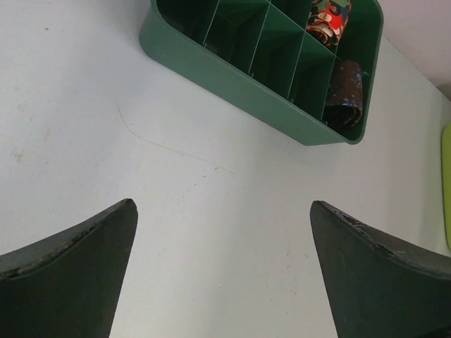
If every pixel's y were replaced by height minus y, which side would the fabric near (342, 114) land on, left or right? Right
Does hugging the right side of the frame give less or more clearance from the fabric near (342, 114) than hugging the left side? Less
